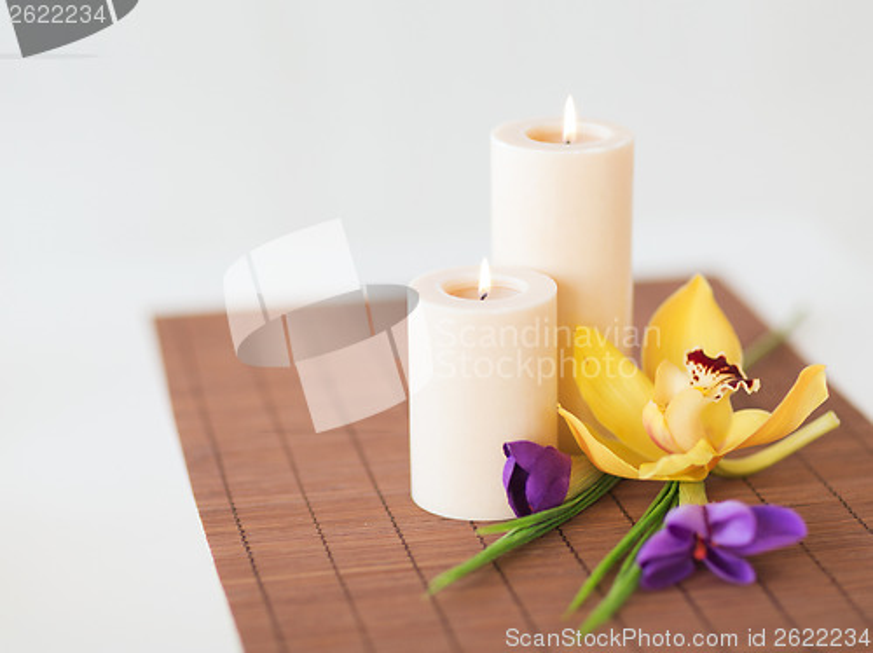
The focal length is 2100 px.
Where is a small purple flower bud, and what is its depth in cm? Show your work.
Location: (535, 477)
Edge pixels: (526, 440), (542, 508)
Apparent size = √((542 − 526)² + (508 − 440)²) = 70 px
Physical size ≈ 3.0 cm
Distance = focal length × physical size / apparent size = 2100 × 3.0 / 70 = 90.0 cm
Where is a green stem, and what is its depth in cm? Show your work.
Location: (524, 533)
Edge pixels: (428, 587), (620, 479)
Apparent size = √((620 − 428)² + (587 − 479)²) = 220 px
Physical size ≈ 9.5 cm
Distance = focal length × physical size / apparent size = 2100 × 9.5 / 220 = 90.7 cm
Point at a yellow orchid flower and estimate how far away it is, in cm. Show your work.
Location: (678, 395)
Edge pixels: (559, 409), (824, 381)
Apparent size = √((824 − 559)² + (409 − 381)²) = 266 px
Physical size ≈ 11.8 cm
Distance = focal length × physical size / apparent size = 2100 × 11.8 / 266 = 93.2 cm
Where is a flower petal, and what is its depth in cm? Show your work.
Location: (613, 390)
Edge pixels: (580, 327), (650, 458)
Apparent size = √((650 − 580)² + (458 − 327)²) = 149 px
Physical size ≈ 6.6 cm
Distance = focal length × physical size / apparent size = 2100 × 6.6 / 149 = 93.0 cm
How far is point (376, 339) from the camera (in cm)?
114.2
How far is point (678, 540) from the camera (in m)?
0.87
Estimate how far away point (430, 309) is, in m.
0.89
